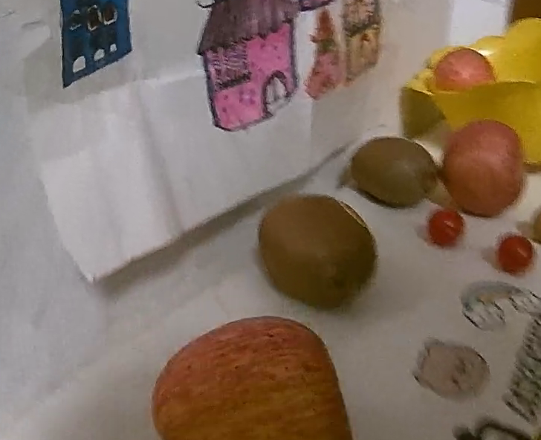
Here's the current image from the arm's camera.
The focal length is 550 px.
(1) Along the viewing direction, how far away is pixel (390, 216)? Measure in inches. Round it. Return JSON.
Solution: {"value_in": 15}
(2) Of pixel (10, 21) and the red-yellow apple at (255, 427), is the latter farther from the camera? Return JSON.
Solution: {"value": false}
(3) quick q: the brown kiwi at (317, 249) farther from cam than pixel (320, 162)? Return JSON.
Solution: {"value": false}
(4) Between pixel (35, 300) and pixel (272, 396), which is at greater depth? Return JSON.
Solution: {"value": "pixel (35, 300)"}
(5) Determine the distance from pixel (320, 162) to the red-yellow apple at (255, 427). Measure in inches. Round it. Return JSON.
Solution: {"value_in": 11}
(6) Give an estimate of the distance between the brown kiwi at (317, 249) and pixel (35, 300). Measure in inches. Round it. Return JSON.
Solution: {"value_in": 5}
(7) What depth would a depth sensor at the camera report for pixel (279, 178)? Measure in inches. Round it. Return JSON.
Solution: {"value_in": 13}
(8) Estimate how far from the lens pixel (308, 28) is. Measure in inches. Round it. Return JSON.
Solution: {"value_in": 12}
